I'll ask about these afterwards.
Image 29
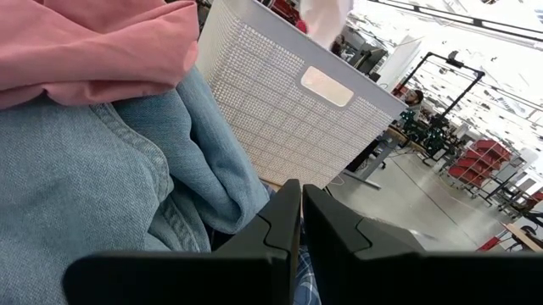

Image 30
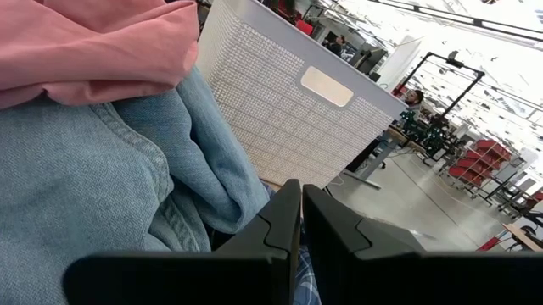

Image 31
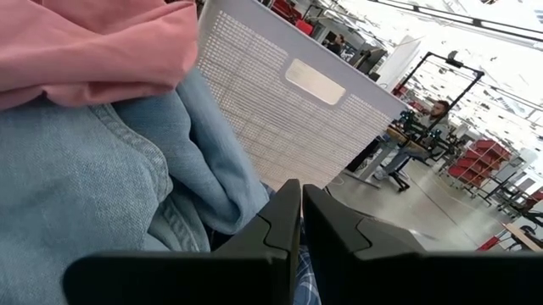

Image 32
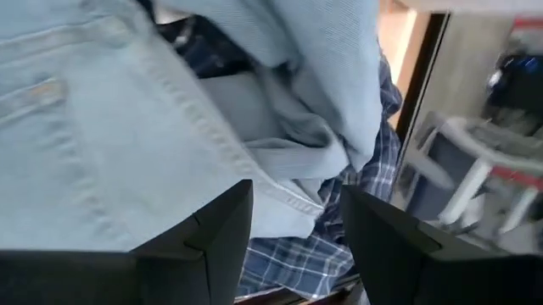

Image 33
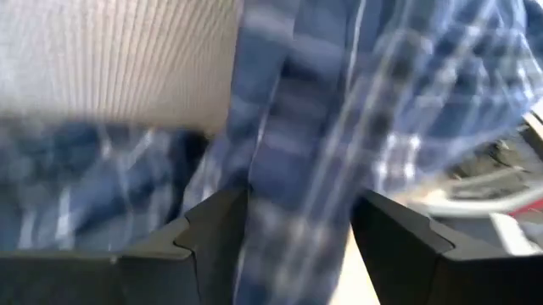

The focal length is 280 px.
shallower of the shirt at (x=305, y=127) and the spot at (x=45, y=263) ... The spot at (x=45, y=263).
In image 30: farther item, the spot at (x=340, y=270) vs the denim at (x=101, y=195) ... The denim at (x=101, y=195).
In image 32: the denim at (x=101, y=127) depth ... 14.9 centimeters.
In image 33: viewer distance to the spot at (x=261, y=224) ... 10.2 centimeters.
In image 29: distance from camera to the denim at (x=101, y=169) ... 12.6 centimeters.
